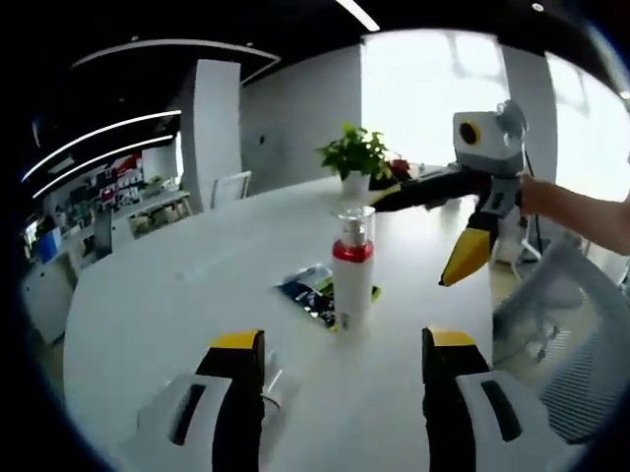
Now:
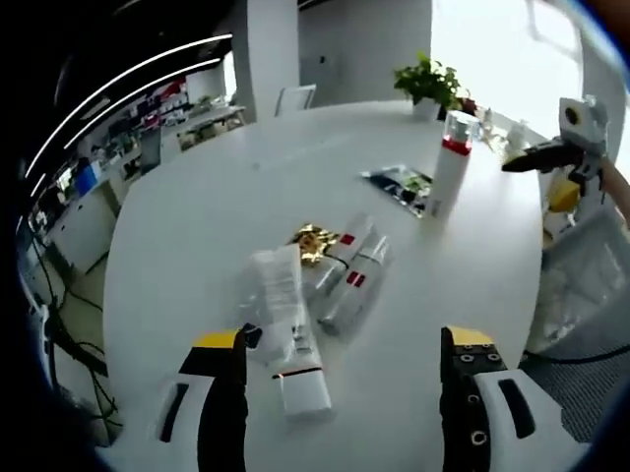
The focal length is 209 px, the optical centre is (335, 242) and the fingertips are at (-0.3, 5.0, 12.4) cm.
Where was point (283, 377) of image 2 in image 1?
out of view
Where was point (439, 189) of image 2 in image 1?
[342, 302]
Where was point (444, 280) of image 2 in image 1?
[360, 405]
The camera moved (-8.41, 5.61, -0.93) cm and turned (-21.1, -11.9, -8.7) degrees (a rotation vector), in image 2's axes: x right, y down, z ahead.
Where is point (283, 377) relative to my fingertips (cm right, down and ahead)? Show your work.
Match in image 1: out of view, so can't triangulate
Estimated depth: about 13.1 cm
Right of the camera: about -4.0 cm
Down from the camera: about 10.2 cm
From the fingertips = (right, down, depth) - fingertips = (-4.0, 10.2, 13.1) - (-0.3, 5.0, 12.4) = (-3.7, 5.2, 0.7) cm
Would the fingertips close on that exact spot? no
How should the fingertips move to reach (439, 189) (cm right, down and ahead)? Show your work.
Match in image 1: (342, 302)
Lens distortion: too large to triangulate
Estimated depth: about 24.8 cm
Right of the camera: about 13.9 cm
Down from the camera: about -7.1 cm
From the fingertips = (right, down, depth) - fingertips = (13.9, -7.1, 24.8) - (-0.3, 5.0, 12.4) = (14.2, -12.1, 12.4) cm
Would the fingertips close on that exact spot? no
